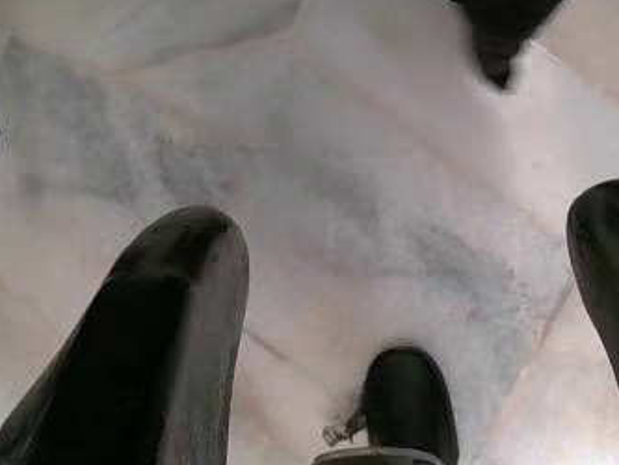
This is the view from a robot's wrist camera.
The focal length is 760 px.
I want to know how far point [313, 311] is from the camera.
636 mm

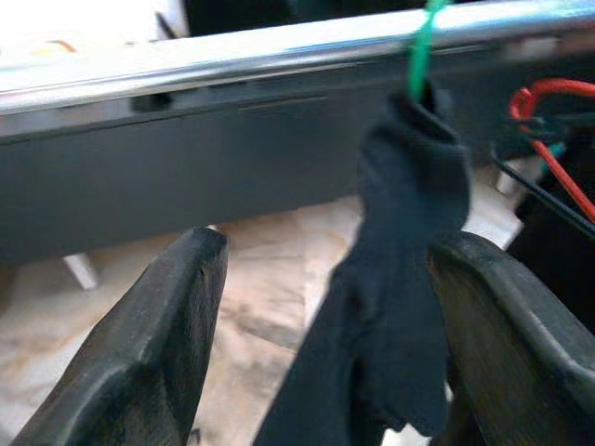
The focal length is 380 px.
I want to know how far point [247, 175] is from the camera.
943 mm

